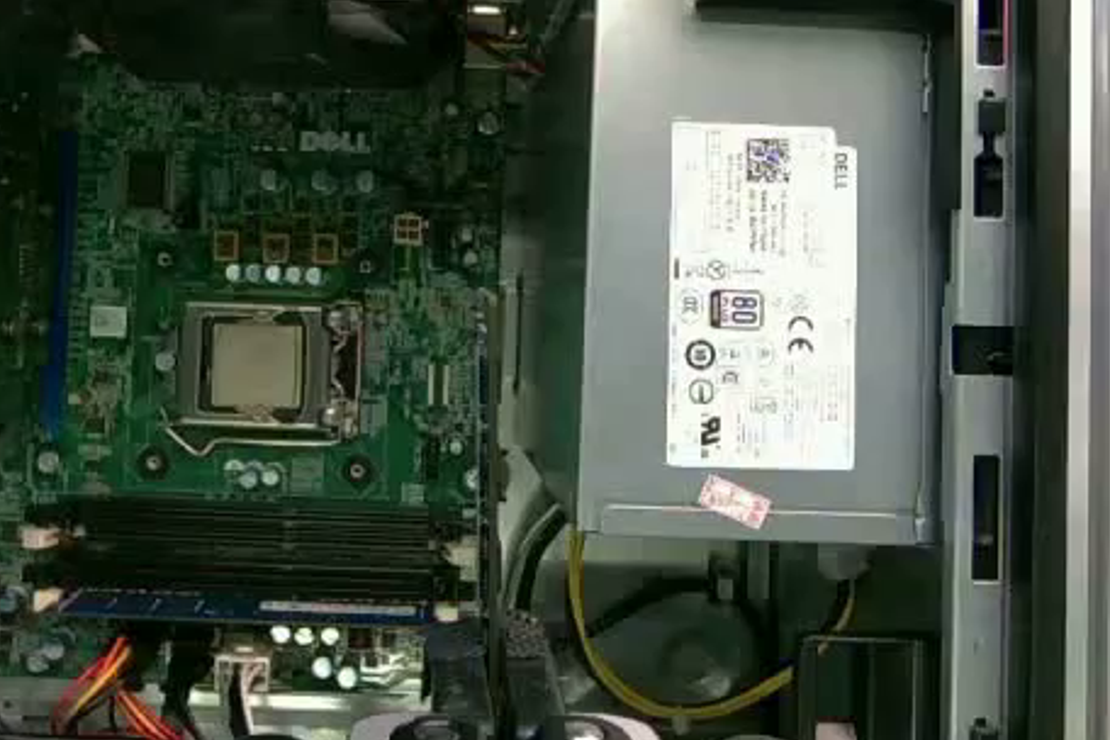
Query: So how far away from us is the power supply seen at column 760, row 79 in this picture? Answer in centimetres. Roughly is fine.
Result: about 22 centimetres
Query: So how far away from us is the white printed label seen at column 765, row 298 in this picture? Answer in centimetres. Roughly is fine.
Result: about 22 centimetres
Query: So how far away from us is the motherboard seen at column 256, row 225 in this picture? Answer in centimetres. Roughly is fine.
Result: about 36 centimetres
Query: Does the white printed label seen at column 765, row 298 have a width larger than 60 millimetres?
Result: no
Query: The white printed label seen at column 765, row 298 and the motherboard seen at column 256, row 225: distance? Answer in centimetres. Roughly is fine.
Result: about 20 centimetres
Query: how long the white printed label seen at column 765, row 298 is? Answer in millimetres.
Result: about 78 millimetres
